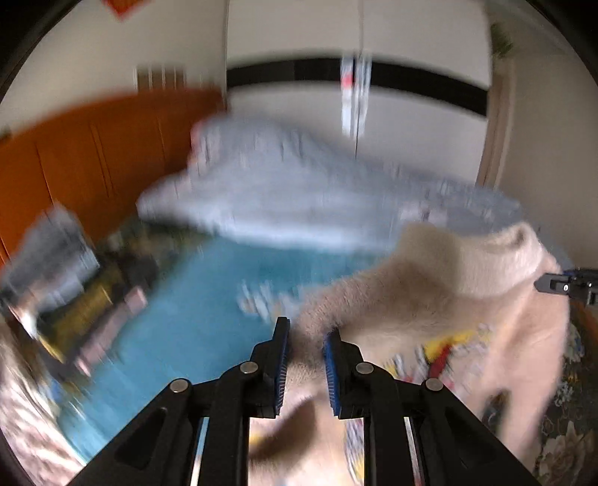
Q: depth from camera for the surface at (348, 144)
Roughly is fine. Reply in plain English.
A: Estimated at 60 inches.
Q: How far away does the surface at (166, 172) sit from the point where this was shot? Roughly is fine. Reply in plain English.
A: Approximately 38 inches.
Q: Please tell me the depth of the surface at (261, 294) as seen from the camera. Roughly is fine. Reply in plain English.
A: The surface at (261, 294) sits about 21 inches away.
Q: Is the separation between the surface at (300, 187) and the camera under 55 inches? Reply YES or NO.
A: YES
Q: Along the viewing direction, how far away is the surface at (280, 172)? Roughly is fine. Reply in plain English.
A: It's 34 inches away.
